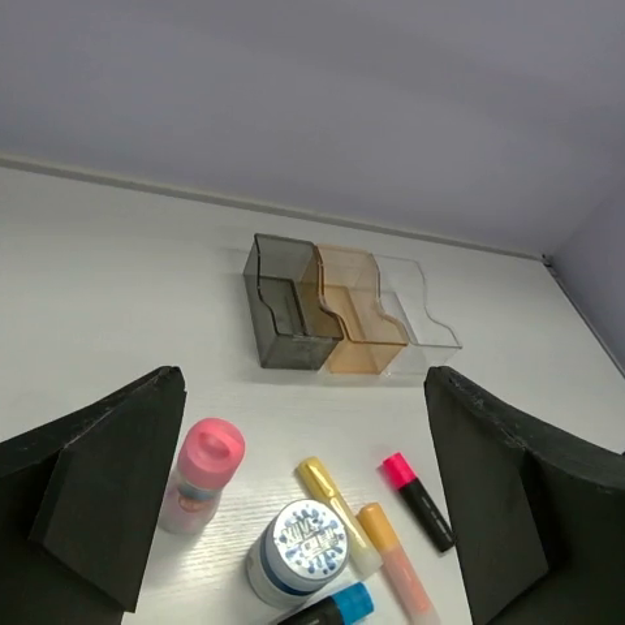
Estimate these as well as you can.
Left or right: where is the orange highlighter located at x=418, y=606 relative to the jaws? Tell me briefly.
Answer:
Right, that's it.
What is the separation between the fingertips and the yellow highlighter located at x=311, y=469? Roughly is fine. Tell me briefly.
Answer:
Looks like 360 millimetres.
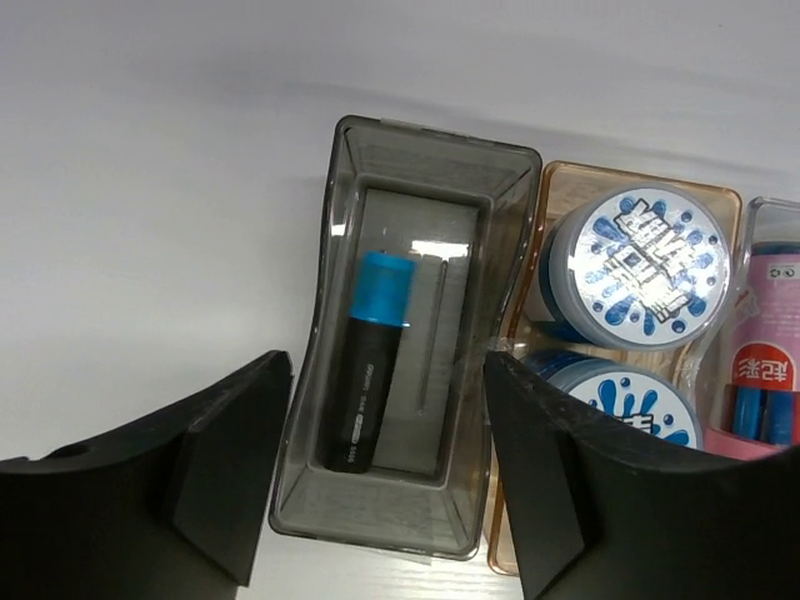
What is the separation between the fingertips and the blue-black highlighter located at x=376, y=319? Roughly is fine. Tell me briefly.
Answer:
Looks like 76 millimetres.
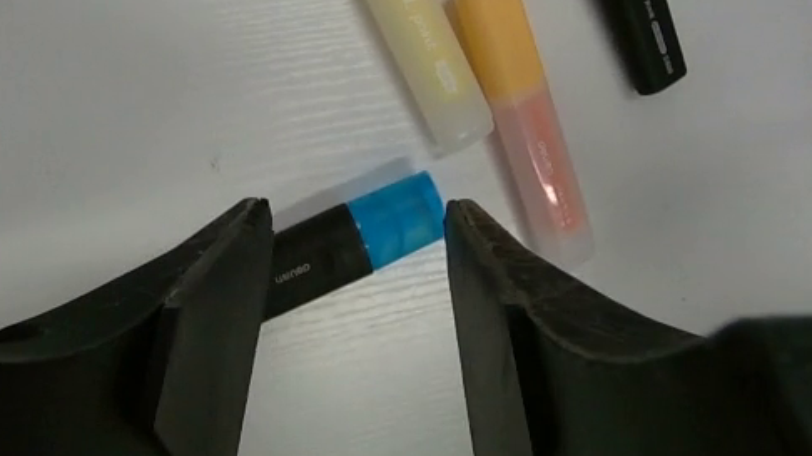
What is the separation between the fingertips and the orange highlighter located at x=497, y=34? Roughly is fine. Tell me briefly.
Answer:
Looks like 109 millimetres.
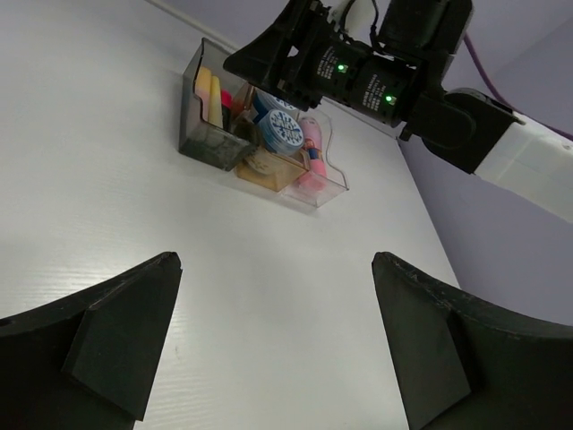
What is the separation between the fingertips and the yellow highlighter located at x=216, y=109? Roughly is fine. Tell me briefly.
Answer:
Looks like 355 millimetres.
